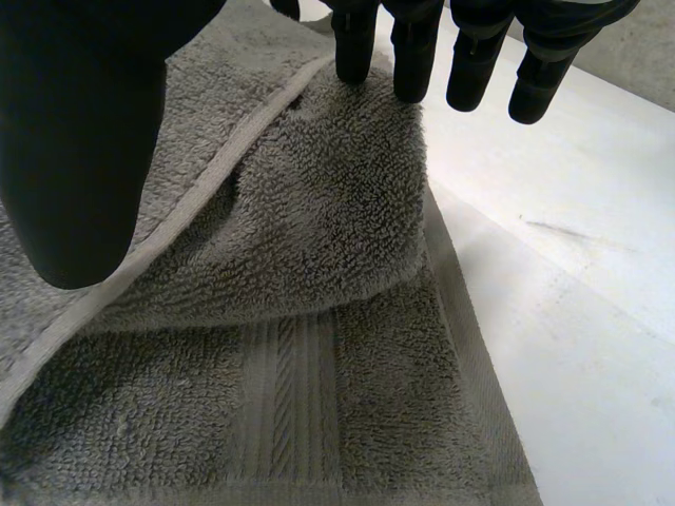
point (222, 444) camera range (m)	0.121
point (634, 323) observed depth (m)	0.221
measured distance point (634, 323) to point (558, 310) (m)	0.046
